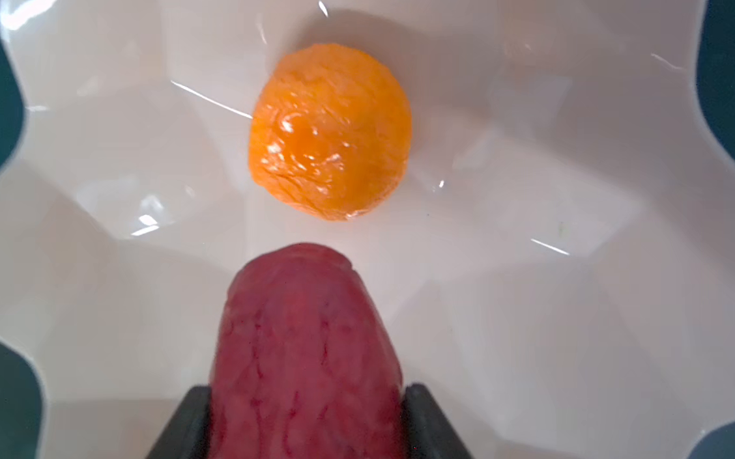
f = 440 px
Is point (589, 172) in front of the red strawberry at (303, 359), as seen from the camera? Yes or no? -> no
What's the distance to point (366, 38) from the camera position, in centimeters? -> Maybe 15.3 cm.
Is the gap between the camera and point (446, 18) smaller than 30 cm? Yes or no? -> yes
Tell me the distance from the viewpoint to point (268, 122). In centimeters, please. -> Depth: 14.1 cm.
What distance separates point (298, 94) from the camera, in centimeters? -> It's about 13.5 cm away.
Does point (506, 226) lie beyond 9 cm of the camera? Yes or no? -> yes
